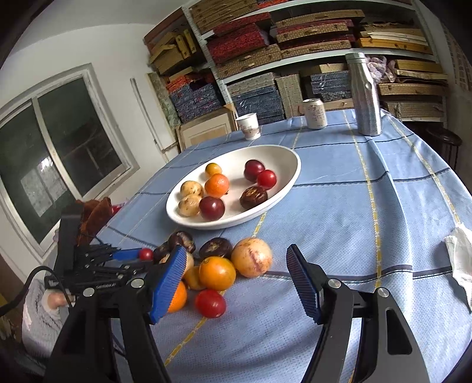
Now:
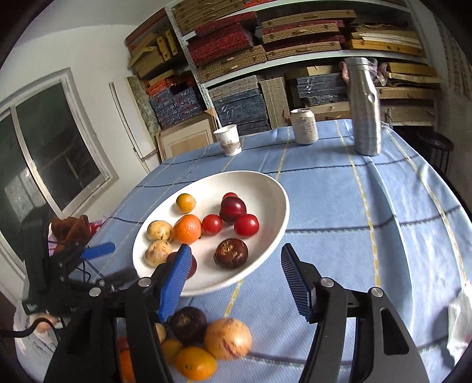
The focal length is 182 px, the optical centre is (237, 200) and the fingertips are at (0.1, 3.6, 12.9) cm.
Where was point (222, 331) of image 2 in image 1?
[248, 243]
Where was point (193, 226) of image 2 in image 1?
[222, 181]
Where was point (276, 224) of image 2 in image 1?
[290, 176]
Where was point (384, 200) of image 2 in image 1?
[379, 164]
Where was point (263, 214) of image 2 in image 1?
[279, 172]
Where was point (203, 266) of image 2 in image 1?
[230, 210]
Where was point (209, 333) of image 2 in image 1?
[236, 247]
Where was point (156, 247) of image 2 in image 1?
[190, 198]
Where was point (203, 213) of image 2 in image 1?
[228, 176]
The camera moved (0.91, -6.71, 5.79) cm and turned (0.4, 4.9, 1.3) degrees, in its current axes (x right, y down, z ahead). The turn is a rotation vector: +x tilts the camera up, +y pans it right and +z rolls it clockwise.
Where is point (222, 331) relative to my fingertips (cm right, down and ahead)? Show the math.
In image 1: (248, 243)
Lens distortion: too large to triangulate
Depth by eye ≈ 12.6 cm
Right of the camera ≈ -1.3 cm
Down from the camera ≈ 11.3 cm
From the fingertips = (right, down, depth) - fingertips = (-1.3, 11.3, 12.6) - (0.1, 3.6, 12.9) = (-1.4, 7.7, -0.3) cm
Between the fingers? no
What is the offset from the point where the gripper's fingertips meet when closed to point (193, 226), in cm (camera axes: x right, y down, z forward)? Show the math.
In image 1: (222, 181)
Lens distortion: small
Without the rotation = (222, 181) rotated by (-0.4, -4.9, -1.3) degrees = (206, 183)
Shift in y = 183 - 226 = -43 px
Pixels from centre = 183 - 200 = -17 px
Depth = (focal length · move down - pixels from centre · move ahead) / shift = (182 · (-6.71) - (-17) · 5.79) / (-43) = (-1221.22 - (-98.43)) / (-43) = -1122.79 / (-43) = 26.1 cm
Right of the camera ≈ -6.5 cm
Down from the camera ≈ 3.8 cm
From the fingertips = (right, down, depth) - fingertips = (-6.5, 3.8, 26.1) - (0.1, 3.6, 12.9) = (-6.6, 0.2, 13.2) cm
Between the fingers? no
